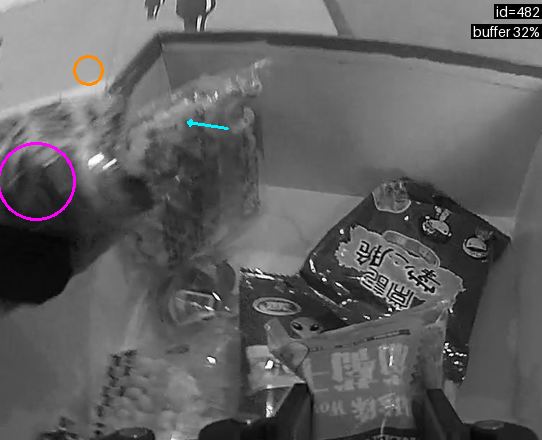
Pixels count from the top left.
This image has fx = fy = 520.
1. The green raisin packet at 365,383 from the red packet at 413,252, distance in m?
0.132
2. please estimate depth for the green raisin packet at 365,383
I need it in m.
0.130
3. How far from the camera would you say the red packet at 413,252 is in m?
0.250
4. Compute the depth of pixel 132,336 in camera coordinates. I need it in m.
0.266
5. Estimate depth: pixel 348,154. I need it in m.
0.291
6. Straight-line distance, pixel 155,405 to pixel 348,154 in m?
0.172
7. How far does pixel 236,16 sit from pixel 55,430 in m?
0.424
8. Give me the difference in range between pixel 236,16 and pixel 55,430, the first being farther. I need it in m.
0.298
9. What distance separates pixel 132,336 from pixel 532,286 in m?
0.205
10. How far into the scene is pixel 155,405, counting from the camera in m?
0.194
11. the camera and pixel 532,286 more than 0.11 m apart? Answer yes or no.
yes
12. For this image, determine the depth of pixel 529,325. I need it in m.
0.213
